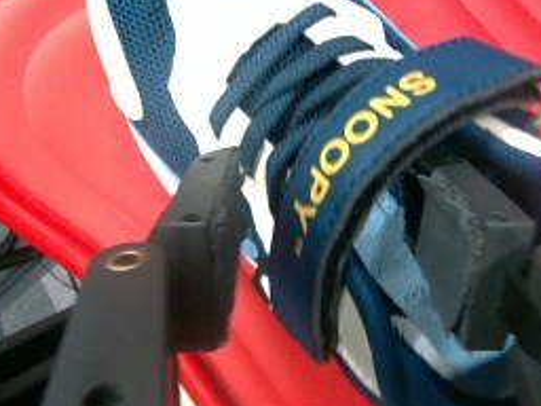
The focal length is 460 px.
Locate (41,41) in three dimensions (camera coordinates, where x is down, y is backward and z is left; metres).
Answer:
(-0.065, -0.187, 0.092)

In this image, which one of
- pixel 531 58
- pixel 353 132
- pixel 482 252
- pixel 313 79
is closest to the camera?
pixel 482 252

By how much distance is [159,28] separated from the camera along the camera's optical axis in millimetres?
147

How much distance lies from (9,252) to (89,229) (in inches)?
62.66

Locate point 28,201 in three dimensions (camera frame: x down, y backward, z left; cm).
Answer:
(-0.1, -18.7, 9.6)

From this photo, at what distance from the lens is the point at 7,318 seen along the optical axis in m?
1.56

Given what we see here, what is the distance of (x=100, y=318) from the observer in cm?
6.2

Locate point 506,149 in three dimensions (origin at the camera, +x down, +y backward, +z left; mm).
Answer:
(-11, -91, -48)

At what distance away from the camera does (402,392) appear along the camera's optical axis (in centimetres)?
11.6

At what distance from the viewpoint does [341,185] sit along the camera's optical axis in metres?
0.10

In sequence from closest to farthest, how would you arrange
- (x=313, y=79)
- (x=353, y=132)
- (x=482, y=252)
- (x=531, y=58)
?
(x=482, y=252)
(x=353, y=132)
(x=313, y=79)
(x=531, y=58)

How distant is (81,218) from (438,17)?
167 millimetres

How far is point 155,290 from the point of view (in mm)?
66

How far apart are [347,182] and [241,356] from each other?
113 mm

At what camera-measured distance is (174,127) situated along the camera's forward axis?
14.4 cm

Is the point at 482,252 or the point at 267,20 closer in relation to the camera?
the point at 482,252

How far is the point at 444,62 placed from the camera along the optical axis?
0.10 m

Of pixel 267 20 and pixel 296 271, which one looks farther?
pixel 267 20

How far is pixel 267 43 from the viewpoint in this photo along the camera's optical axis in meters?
0.14

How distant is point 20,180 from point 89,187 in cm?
2.7

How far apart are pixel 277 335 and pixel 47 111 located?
0.425 feet

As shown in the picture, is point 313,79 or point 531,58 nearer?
point 313,79

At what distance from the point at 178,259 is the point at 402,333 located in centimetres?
6.7
